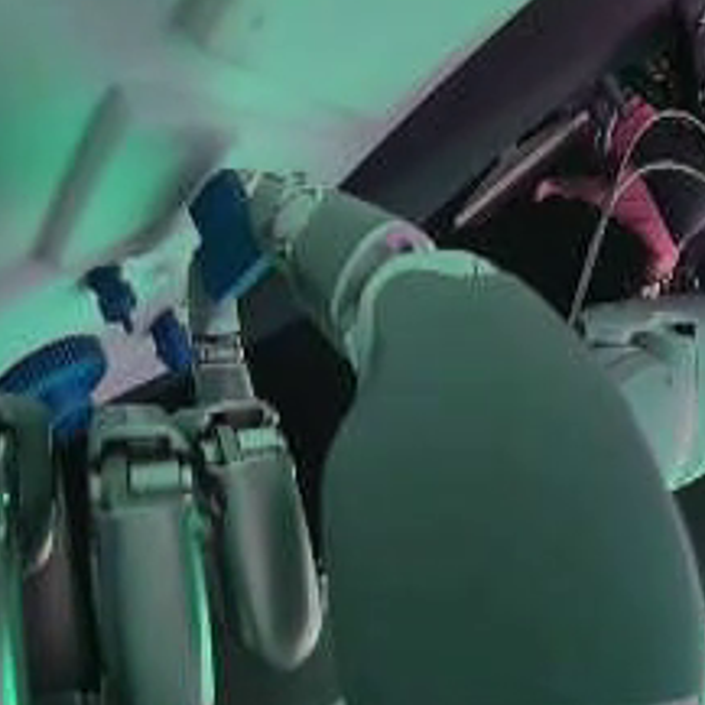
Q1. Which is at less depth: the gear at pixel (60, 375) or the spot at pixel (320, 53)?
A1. the spot at pixel (320, 53)

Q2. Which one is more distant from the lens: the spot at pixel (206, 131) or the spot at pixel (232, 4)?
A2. the spot at pixel (206, 131)

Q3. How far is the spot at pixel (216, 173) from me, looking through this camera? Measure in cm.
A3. 12.1 cm

